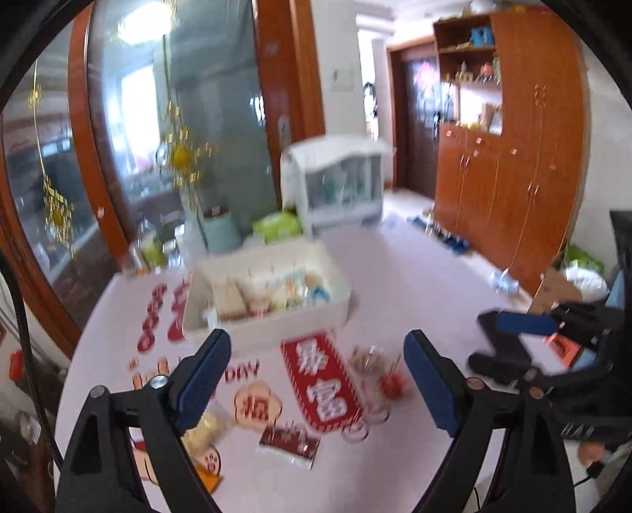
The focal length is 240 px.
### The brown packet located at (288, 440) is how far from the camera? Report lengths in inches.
11.2 inches.

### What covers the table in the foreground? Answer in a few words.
A pale printed tablecloth

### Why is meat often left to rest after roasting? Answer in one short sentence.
Resting helps the meat keep more of its juices when it is cut.

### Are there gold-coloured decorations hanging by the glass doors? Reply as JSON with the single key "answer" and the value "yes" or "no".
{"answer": "yes"}

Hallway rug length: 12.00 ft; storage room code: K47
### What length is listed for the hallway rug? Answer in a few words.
12.00 ft

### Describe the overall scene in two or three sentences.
A table in a home holds a pale bin of small items, a covered white case and several little packages. Black gripper arms with blue pads reach in from the bottom and right. Behind the table are wood-framed glass doors, a tall wooden cabinet and a doorway.

